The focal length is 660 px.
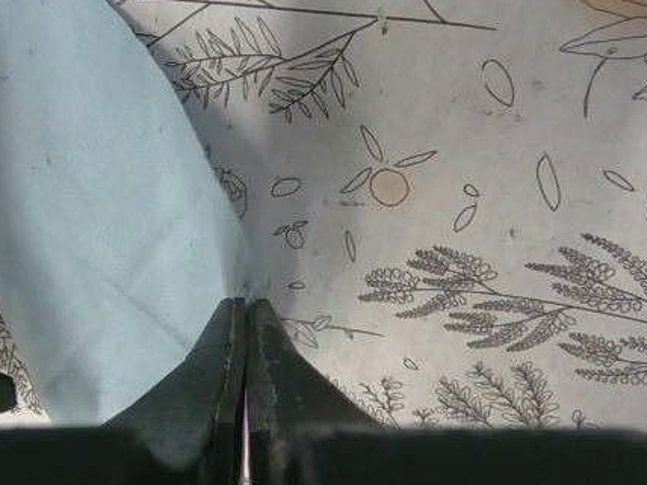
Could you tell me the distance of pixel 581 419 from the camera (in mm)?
170

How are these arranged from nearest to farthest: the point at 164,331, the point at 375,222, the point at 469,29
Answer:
the point at 469,29, the point at 375,222, the point at 164,331

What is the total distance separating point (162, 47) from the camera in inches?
6.22

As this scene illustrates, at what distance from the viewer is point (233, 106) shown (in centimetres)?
15.9

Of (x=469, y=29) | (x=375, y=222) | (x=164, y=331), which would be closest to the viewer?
(x=469, y=29)

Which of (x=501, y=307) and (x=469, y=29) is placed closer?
(x=469, y=29)

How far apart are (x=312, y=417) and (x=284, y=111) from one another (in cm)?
9.3

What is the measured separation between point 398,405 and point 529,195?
0.222 feet

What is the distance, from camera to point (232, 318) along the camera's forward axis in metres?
0.13

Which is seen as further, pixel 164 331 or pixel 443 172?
pixel 164 331

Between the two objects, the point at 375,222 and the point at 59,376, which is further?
the point at 59,376

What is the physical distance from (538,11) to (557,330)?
0.07 m

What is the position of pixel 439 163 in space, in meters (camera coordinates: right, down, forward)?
(0.026, -0.018, 0.153)

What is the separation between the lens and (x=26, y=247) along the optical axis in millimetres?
190

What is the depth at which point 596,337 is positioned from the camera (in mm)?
160

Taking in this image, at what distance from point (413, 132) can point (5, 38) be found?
111 mm

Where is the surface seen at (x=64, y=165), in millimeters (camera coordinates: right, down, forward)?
(-72, -22, 175)

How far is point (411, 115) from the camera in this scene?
5.92 inches

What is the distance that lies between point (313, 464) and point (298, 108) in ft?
0.43

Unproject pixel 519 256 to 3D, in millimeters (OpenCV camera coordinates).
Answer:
(45, 3, 157)

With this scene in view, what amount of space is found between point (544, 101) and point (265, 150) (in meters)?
0.06

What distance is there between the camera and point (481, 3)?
13.8 centimetres

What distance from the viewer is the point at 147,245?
0.18m
